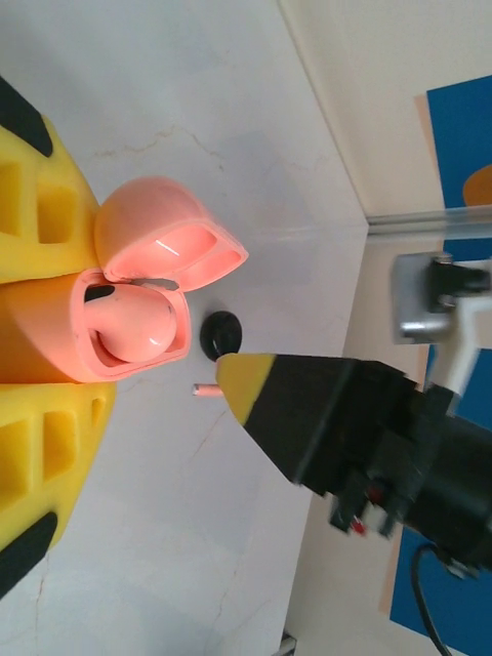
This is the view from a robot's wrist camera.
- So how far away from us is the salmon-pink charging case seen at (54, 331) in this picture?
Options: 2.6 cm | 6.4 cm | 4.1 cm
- 6.4 cm
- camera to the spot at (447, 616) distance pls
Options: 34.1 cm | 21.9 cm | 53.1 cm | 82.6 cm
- 53.1 cm
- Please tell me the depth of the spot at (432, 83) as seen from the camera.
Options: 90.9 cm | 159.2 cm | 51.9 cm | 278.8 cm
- 51.9 cm
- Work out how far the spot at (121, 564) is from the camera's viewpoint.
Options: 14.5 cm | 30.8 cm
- 30.8 cm
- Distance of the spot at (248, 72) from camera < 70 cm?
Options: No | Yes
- Yes
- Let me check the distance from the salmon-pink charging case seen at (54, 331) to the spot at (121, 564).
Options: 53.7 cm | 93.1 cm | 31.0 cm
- 31.0 cm
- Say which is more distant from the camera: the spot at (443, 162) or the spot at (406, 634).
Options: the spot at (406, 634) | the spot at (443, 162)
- the spot at (443, 162)
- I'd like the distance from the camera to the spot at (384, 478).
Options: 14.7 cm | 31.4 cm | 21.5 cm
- 14.7 cm
